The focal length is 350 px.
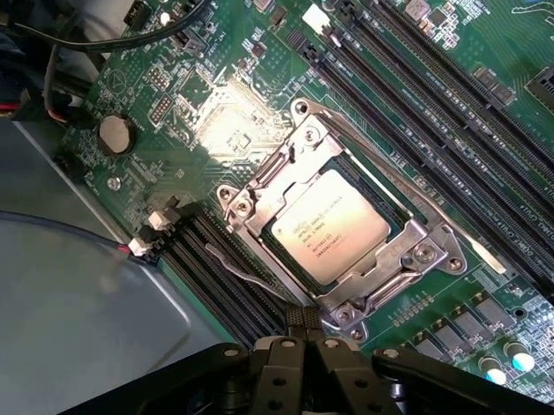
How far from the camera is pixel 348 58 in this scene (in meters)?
0.139

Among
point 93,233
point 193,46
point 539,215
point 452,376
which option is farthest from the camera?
point 93,233

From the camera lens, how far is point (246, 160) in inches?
6.49

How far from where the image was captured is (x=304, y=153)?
14.8 centimetres

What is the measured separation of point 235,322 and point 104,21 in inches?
7.05

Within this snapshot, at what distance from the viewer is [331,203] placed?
148mm

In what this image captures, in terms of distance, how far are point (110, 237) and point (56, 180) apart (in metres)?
0.044

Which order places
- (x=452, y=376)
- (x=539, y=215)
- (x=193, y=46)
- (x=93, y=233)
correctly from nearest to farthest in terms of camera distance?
(x=452, y=376) → (x=539, y=215) → (x=193, y=46) → (x=93, y=233)

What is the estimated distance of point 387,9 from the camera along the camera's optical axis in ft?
0.430

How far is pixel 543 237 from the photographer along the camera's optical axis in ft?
0.415

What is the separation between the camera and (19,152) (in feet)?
0.606

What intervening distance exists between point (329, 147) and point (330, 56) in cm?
3.6

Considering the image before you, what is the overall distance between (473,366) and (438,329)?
2.4 cm

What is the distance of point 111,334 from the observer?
0.151 m

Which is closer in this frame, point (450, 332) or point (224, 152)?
point (450, 332)

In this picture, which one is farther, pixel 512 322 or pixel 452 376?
pixel 512 322

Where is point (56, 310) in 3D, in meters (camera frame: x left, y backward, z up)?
(0.091, -0.142, -0.043)

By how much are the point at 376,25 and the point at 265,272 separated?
11.8 centimetres

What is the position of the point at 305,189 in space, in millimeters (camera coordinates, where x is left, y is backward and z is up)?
(-12, -151, 8)

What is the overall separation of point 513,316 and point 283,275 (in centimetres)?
9.7

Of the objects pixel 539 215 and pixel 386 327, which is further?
pixel 386 327

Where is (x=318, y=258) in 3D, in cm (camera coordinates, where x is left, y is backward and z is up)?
(-1.8, -15.3, -2.3)

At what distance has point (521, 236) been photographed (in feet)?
0.436
